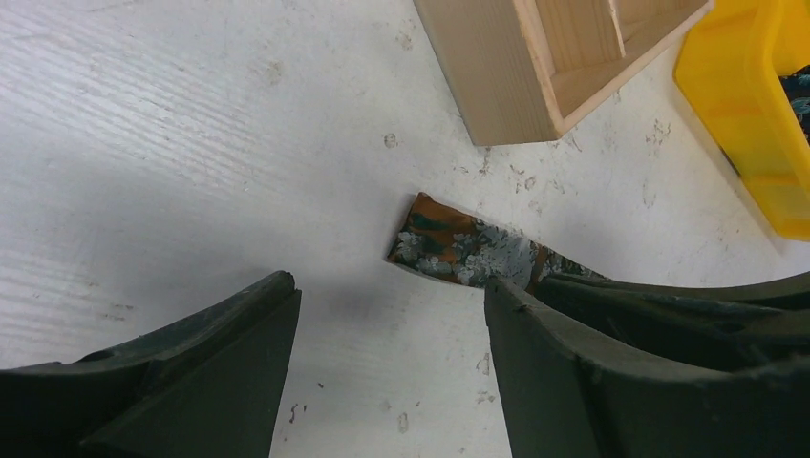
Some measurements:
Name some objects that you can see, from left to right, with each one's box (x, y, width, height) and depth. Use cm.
- camouflage fabric strip: [388, 194, 215, 99]; 19.7 cm
- wooden box: [415, 0, 299, 145]; 17.2 cm
- yellow plastic bin: [675, 0, 135, 240]; 28.9 cm

